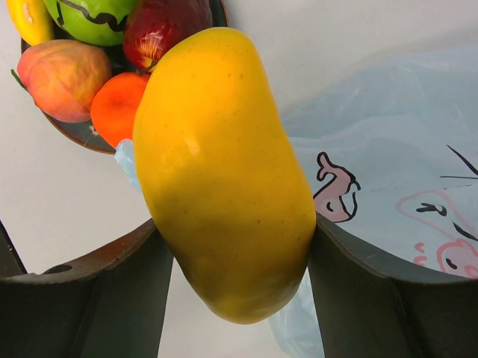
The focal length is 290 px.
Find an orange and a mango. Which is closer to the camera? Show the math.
Orange: at (116, 112), depth ≈ 24.2 cm
Mango: at (225, 171), depth ≈ 9.6 cm
Depths: 9.6 < 24.2
Closer: mango
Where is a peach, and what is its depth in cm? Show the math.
Position in the image: (63, 74)
Edge pixels: (22, 55), (95, 93)
Size in pixels = sqrt((95 - 22)^2 + (93 - 55)^2) = 82 px
Actual size ≈ 6.6 cm
Distance = focal length * actual size / size in pixels = 290 * 6.6 / 82 = 23.3 cm
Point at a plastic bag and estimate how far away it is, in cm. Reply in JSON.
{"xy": [388, 142], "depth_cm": 19.7}
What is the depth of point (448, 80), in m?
0.207
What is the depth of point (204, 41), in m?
0.099
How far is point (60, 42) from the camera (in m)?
0.245
